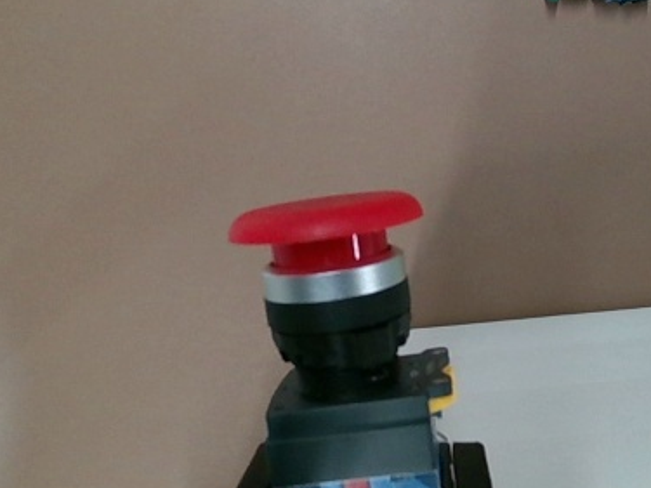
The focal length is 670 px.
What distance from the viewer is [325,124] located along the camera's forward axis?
549 millimetres

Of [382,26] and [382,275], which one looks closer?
[382,275]

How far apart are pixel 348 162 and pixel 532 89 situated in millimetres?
160

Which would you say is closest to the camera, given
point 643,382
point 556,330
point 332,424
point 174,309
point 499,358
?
point 332,424

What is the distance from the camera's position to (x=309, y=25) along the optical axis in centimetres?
53.3

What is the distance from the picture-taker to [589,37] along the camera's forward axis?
50.6 centimetres

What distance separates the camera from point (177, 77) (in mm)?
556

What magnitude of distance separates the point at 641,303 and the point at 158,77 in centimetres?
44.3

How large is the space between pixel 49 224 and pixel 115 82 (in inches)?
5.31

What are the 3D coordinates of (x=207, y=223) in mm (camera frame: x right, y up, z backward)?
(-97, 18, -580)

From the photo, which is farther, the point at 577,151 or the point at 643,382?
the point at 577,151

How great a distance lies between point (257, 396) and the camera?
1.999ft

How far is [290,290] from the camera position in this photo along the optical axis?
131 millimetres

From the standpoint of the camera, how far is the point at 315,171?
55.8 cm

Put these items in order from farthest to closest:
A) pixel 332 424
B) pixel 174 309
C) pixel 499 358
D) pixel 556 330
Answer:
pixel 174 309, pixel 556 330, pixel 499 358, pixel 332 424

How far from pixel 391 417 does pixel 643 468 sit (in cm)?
25.8

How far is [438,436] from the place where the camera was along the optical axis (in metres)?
0.139

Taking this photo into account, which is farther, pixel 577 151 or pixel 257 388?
pixel 257 388

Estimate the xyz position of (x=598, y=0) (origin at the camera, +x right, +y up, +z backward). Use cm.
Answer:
(21.2, 19.0, -49.7)

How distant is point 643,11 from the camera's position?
1.625ft

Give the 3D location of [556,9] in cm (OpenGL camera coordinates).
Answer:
(18.1, 18.4, -50.5)

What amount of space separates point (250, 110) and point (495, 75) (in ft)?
0.654

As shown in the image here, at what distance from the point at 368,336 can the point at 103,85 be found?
49.5cm
